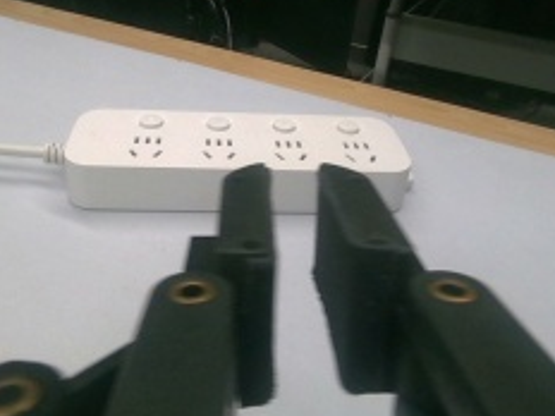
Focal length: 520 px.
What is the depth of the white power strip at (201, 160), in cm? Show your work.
True size ≈ 19.7 cm
Edges: (65, 159), (410, 164)
Apparent size = √((410 - 65)² + (164 - 159)²) = 345 px
Depth = focal length · true size / apparent size = 520 · 19.7 / 345 = 29.7 cm
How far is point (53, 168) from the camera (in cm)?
33.2
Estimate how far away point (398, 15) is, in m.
1.72
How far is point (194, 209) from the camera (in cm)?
30.3
